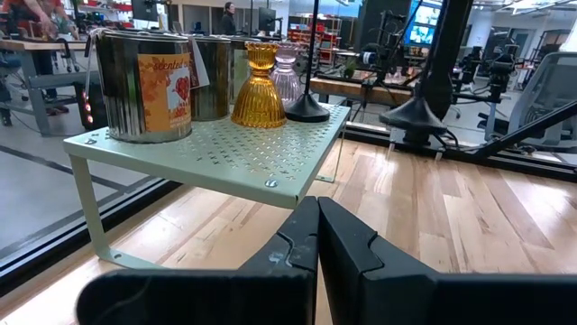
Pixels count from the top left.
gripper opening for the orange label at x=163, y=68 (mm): 43
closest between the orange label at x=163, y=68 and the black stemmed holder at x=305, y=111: orange label
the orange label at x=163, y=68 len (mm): 65
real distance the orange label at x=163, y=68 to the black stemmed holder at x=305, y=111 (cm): 18.3
